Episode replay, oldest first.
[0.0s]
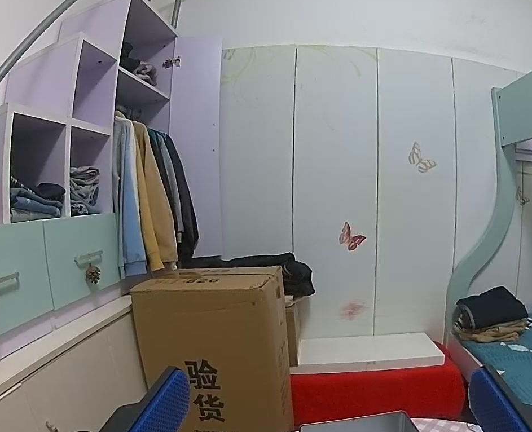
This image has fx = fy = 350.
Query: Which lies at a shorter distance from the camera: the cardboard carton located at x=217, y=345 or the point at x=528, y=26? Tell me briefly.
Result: The cardboard carton located at x=217, y=345 is closer to the camera.
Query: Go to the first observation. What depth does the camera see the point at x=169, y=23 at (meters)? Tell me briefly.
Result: Maybe 1.51 m.
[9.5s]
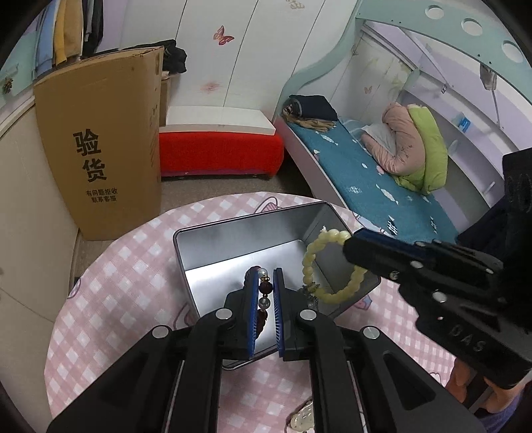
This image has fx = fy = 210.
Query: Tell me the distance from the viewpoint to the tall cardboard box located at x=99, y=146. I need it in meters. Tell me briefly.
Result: It's roughly 0.49 m from the lens.
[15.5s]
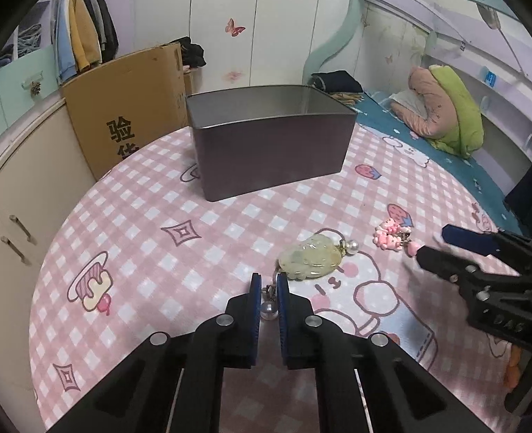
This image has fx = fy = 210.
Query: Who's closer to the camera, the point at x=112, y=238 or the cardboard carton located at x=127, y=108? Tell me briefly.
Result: Going with the point at x=112, y=238.
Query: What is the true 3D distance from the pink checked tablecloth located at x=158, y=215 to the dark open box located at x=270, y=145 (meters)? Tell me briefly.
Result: Roughly 0.11 m in a straight line.
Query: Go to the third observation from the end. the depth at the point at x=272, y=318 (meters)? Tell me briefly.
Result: The depth is 1.00 m.
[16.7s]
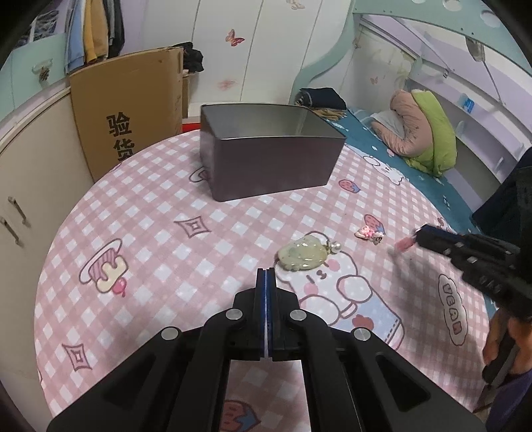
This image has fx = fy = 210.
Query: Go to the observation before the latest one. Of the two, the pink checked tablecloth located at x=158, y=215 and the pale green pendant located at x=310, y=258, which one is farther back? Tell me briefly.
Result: Probably the pink checked tablecloth.
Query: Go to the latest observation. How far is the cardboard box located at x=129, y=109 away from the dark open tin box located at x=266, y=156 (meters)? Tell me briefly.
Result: Roughly 0.74 m.
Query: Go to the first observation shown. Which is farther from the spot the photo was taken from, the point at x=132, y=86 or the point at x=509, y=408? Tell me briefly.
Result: Looks like the point at x=132, y=86.
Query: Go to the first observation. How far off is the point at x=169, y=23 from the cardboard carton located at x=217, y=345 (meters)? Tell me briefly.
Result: The distance is about 1.49 m.
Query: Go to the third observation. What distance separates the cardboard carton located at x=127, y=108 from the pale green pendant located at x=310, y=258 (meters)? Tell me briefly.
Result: That's roughly 0.81 m.
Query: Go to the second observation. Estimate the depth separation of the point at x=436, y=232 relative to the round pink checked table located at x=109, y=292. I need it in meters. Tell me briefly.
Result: Just about 0.84 m.
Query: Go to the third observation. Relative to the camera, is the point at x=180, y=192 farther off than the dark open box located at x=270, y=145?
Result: yes
